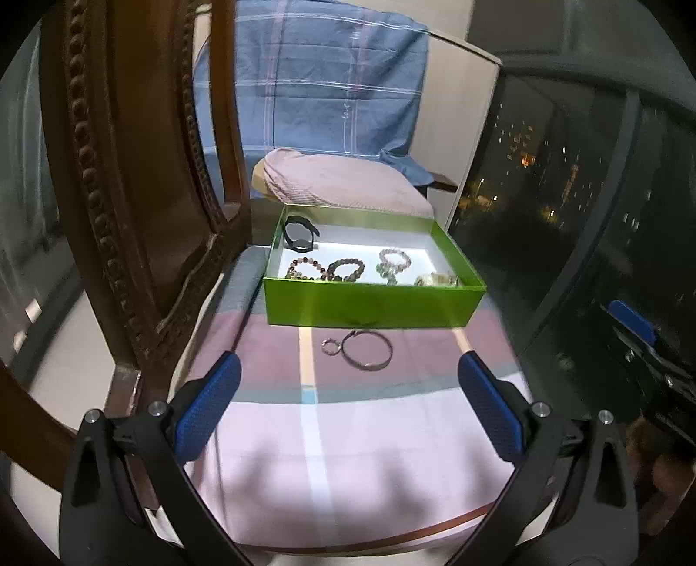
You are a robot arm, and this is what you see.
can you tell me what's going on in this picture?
a gripper with blue pads is open over a striped cloth, facing a green box with bracelets and a dark band in it, with a carved wooden chair on the left and city lights outside a dark window.
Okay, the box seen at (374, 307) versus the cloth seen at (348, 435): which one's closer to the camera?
The cloth.
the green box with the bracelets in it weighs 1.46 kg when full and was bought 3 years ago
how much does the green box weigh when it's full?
1.46 kg
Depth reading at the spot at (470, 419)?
23.9cm.
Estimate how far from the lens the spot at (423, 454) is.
20.7cm.
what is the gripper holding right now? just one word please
nothing
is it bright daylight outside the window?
no, it's dark out
